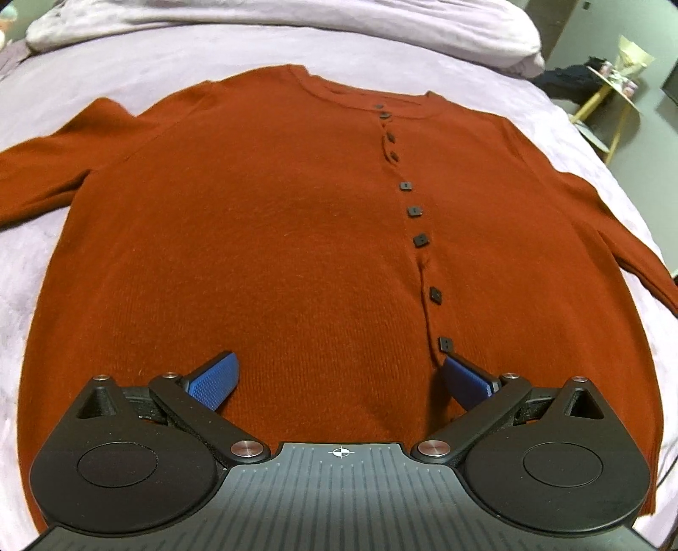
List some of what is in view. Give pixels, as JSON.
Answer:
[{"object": "bed", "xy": [51, 76]}]

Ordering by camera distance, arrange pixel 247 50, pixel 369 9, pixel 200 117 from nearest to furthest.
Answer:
pixel 200 117
pixel 247 50
pixel 369 9

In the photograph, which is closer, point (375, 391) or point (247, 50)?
point (375, 391)

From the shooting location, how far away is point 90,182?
16.8 centimetres

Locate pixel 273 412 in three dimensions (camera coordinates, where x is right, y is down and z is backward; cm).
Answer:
(-2.8, 5.7, -12.7)

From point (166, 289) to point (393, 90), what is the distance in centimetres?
37.9

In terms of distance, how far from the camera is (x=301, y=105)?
0.913 feet

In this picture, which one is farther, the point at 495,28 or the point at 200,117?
the point at 495,28

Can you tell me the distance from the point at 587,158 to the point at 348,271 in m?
0.587

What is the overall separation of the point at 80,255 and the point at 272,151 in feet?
0.513

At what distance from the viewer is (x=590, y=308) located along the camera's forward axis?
20.2 cm

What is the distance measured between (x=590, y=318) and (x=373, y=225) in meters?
0.194

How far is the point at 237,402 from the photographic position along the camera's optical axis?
126 mm

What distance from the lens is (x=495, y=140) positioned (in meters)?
0.327

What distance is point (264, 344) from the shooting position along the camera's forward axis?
143 millimetres

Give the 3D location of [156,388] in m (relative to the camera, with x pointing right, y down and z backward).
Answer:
(-0.055, 0.033, -0.081)

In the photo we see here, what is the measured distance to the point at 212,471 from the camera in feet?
0.169

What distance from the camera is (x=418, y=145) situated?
27.9 centimetres
